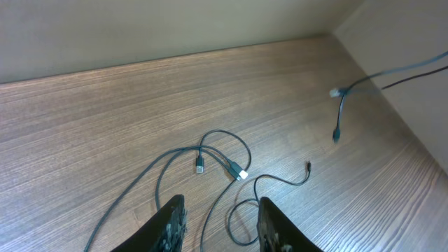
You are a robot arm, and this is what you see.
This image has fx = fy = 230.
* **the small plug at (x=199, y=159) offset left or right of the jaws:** Left by 0.05 m.
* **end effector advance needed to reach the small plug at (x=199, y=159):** 0.30 m.
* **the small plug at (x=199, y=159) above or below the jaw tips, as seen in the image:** Above.
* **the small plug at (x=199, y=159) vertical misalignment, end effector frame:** Down by 0.18 m.
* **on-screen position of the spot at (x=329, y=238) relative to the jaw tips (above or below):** Below.
